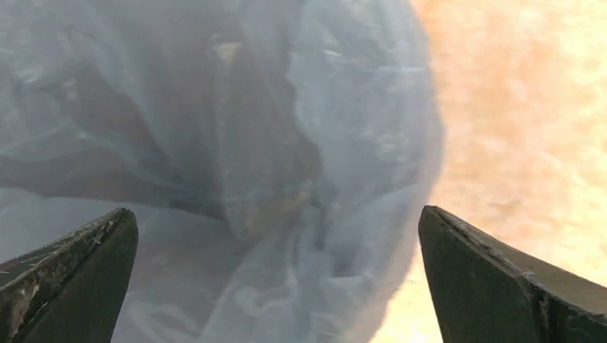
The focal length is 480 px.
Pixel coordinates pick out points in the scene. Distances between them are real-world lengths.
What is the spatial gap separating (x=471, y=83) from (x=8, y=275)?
423mm

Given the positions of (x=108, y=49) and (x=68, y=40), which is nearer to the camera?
(x=68, y=40)

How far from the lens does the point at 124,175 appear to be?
33.7 centimetres

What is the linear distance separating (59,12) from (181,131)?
13.5 centimetres

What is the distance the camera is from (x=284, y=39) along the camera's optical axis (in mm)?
285

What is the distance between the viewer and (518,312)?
89 millimetres

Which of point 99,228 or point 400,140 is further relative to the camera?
point 400,140

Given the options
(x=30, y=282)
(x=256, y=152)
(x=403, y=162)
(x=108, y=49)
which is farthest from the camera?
(x=256, y=152)

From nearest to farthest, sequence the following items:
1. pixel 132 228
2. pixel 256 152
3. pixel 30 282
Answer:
1. pixel 30 282
2. pixel 132 228
3. pixel 256 152

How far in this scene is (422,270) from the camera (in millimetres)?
426

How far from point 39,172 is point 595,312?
0.276m

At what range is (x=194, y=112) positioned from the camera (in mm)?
366

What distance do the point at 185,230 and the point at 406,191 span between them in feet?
0.807

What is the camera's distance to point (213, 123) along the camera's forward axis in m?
0.376

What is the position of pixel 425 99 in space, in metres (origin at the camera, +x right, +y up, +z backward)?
(0.043, 0.026, -0.172)

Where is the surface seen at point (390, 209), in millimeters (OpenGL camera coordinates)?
(29, -13, -166)

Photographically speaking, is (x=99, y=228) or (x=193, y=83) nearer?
(x=99, y=228)

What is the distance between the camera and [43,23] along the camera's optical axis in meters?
0.246

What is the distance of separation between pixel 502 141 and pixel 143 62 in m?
0.312

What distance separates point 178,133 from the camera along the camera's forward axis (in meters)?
0.366

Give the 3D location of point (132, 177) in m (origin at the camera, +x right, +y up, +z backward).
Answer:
(-0.124, -0.004, -0.346)

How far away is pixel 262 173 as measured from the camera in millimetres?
412

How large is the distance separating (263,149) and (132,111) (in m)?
0.114
